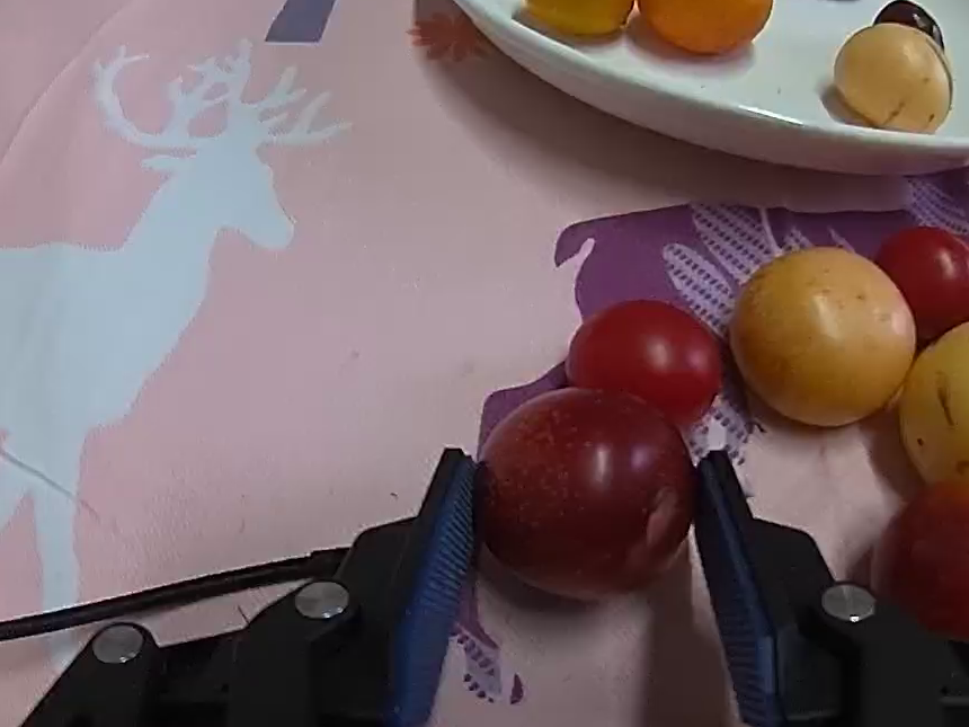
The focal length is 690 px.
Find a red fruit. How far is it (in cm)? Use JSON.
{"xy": [583, 497], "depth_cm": 10.1}
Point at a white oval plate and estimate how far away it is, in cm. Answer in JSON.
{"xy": [646, 86], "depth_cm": 16.4}
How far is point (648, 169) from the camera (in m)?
0.202
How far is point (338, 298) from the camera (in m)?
0.163
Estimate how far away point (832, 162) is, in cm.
17.6
